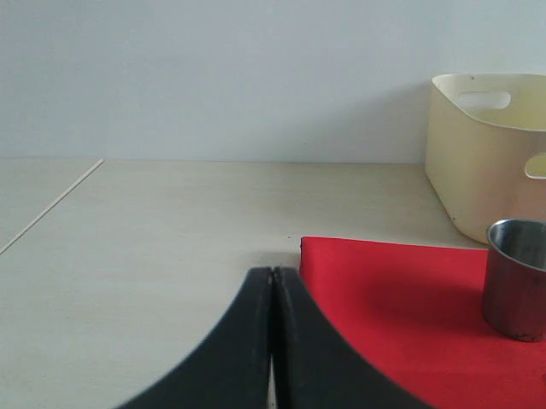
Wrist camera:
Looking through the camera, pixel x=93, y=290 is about forty-three centimetres away.
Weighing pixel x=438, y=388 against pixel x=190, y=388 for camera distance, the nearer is pixel x=190, y=388.
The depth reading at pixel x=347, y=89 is sixty-four centimetres.
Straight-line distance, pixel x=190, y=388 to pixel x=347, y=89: sixty-two centimetres.
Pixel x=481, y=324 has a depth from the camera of thirty-eight centimetres.
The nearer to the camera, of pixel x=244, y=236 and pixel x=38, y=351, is pixel x=38, y=351.
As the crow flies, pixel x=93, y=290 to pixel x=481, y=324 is thirty-seven centimetres.
